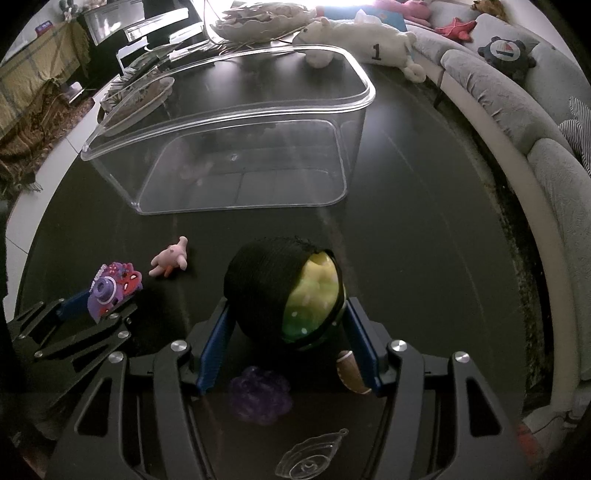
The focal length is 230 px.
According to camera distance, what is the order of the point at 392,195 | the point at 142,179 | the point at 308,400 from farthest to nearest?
the point at 392,195 > the point at 142,179 > the point at 308,400

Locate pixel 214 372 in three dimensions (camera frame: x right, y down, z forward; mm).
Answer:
(-29, 51, 74)

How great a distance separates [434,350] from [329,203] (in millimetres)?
142

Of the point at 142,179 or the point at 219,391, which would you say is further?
the point at 142,179

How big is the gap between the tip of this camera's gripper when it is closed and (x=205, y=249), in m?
0.087

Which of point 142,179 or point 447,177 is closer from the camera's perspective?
point 142,179

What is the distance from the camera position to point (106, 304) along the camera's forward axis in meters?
0.133

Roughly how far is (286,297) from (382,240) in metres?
0.108

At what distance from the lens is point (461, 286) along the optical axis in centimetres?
13.9

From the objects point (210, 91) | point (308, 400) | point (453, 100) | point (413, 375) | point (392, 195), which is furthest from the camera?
point (453, 100)

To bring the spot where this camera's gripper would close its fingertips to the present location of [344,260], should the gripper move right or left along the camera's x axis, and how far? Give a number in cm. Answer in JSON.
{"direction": "right", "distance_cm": 3.9}

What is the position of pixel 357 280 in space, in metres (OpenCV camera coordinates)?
(0.047, 0.028, 0.152)

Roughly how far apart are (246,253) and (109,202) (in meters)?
0.242

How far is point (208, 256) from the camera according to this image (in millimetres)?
171

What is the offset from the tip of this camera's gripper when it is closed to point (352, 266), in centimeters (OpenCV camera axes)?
(4.4, -1.8, 2.8)

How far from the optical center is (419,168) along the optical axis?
198 millimetres

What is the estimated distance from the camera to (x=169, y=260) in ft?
0.514

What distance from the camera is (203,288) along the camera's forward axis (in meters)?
0.158

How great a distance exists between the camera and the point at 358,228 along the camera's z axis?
17.1 cm

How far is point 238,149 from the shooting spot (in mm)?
130

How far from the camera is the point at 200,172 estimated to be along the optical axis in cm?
14.8

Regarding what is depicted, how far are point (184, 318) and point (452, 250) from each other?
22.0cm

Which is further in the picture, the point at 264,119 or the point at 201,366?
the point at 264,119

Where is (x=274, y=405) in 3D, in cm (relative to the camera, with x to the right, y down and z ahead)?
(-0.8, 9.1, 10.1)

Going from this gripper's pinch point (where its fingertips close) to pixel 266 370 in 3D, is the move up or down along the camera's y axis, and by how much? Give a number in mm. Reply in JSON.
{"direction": "down", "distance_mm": 47}

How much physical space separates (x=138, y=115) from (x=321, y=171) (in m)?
0.217

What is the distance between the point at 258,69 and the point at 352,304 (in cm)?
23.7
